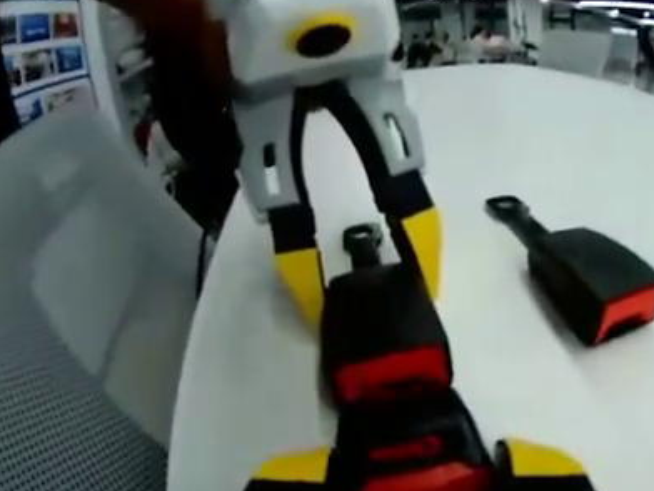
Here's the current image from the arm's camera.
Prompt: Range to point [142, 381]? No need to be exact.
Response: It's about 19 cm away.

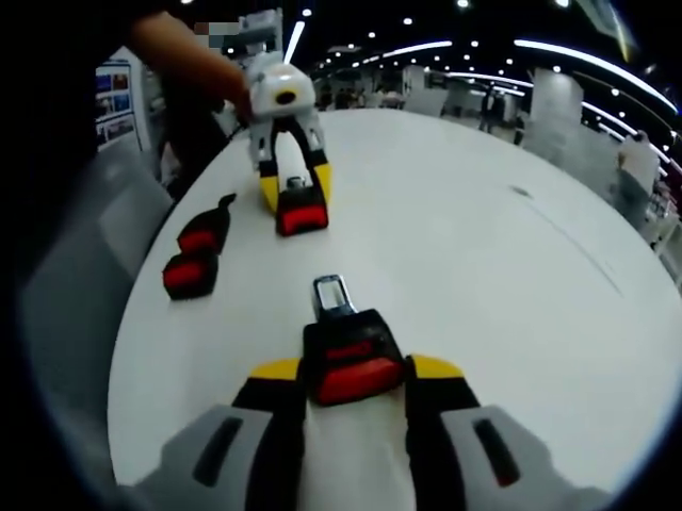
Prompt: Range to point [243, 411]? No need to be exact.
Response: It's about 6 cm away.

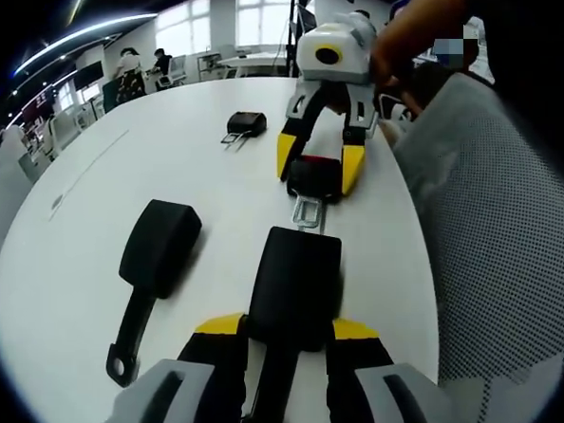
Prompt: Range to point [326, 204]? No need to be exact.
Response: It's about 18 cm away.

